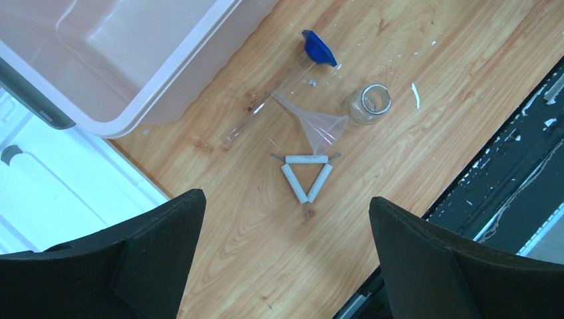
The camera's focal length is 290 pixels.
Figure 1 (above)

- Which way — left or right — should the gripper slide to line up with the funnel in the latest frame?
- right
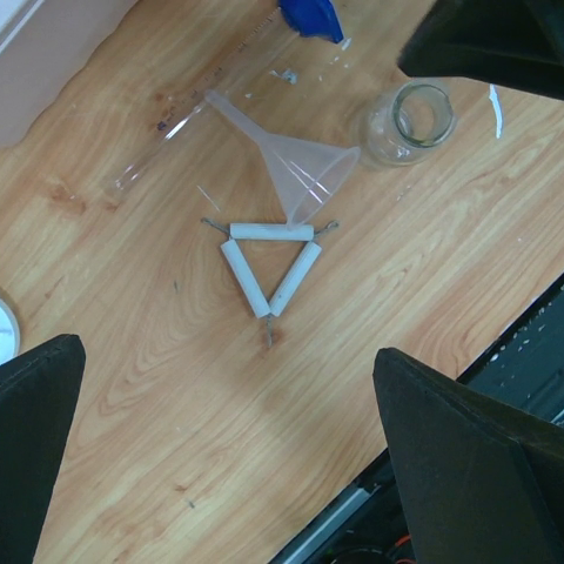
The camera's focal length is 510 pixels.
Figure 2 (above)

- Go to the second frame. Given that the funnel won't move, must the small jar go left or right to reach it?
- left
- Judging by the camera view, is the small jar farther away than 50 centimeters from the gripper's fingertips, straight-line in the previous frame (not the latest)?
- no
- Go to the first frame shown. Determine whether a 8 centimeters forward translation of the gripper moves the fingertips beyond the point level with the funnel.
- no
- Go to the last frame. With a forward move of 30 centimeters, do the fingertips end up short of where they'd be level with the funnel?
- no
